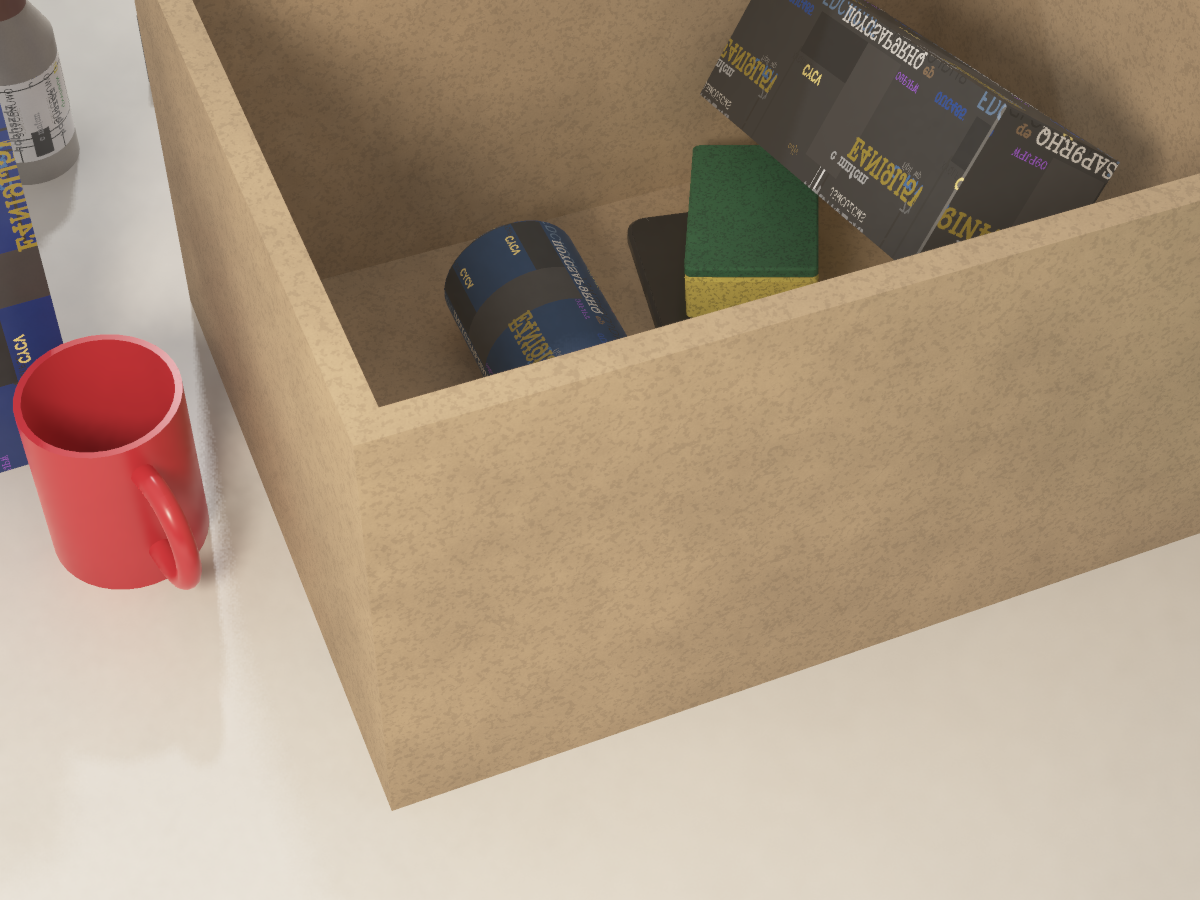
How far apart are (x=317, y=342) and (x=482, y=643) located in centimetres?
13.9

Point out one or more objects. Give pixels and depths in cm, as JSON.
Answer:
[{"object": "mug", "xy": [118, 484], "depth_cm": 78.0}]

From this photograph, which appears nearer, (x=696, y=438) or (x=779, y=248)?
(x=696, y=438)

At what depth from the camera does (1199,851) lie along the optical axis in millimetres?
765

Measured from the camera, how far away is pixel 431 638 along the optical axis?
691mm

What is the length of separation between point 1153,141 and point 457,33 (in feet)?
1.006

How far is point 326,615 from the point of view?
786 millimetres

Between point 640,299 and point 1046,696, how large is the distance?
27.7 centimetres

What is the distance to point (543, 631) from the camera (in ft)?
2.348

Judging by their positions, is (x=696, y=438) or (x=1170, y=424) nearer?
(x=696, y=438)

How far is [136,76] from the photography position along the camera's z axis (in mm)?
1050

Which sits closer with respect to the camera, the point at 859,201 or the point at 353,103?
the point at 859,201

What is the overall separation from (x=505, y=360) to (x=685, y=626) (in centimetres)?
16.3

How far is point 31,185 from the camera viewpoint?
0.992m

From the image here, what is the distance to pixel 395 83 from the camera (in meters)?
0.880

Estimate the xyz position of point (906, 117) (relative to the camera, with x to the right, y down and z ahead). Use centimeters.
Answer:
(12.4, -13.5, 79.5)

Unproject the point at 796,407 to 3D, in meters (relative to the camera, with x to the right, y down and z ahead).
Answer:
(0.068, -0.015, 0.676)

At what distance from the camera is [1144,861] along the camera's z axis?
76.1 centimetres
